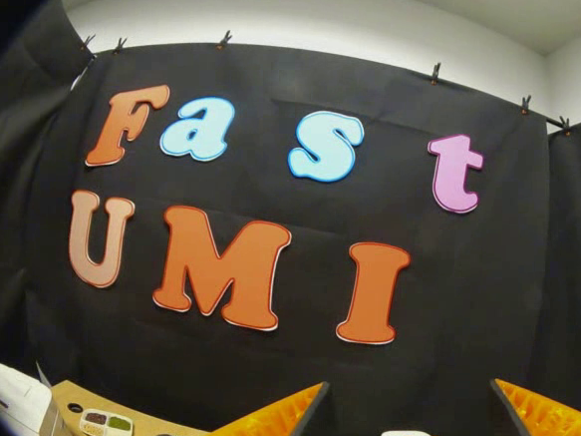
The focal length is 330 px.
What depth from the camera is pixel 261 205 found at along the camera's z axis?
2.839 ft

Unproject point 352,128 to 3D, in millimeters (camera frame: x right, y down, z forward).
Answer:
(170, -307, 927)

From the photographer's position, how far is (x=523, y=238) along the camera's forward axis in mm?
833

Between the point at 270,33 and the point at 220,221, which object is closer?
the point at 220,221

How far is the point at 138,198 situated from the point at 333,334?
0.71 m

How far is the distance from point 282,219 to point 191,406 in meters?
0.68

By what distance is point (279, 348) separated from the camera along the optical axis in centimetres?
78.0

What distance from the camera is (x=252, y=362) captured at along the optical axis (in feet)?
2.55

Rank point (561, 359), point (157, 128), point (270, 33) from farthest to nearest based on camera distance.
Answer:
point (270, 33) → point (157, 128) → point (561, 359)

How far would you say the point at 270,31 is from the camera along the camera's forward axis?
66.41 inches

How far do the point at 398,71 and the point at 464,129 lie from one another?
1.153ft

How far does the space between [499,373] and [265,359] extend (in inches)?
27.49

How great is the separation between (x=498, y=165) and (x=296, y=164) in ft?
2.23

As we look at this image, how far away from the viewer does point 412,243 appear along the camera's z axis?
828 mm

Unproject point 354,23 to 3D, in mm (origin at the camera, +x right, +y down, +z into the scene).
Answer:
(269, -1466, 1755)

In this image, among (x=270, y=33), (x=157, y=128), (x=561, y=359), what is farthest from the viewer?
(x=270, y=33)

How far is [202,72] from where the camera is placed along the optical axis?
39.41 inches

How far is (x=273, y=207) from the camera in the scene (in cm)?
86.3

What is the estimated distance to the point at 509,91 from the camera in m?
1.74

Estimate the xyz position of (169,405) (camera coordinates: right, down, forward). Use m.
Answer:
(-0.437, 0.600, 0.781)

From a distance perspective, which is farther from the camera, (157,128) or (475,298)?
(157,128)

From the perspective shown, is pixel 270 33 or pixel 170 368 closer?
pixel 170 368

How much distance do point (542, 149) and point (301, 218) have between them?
1.00 meters
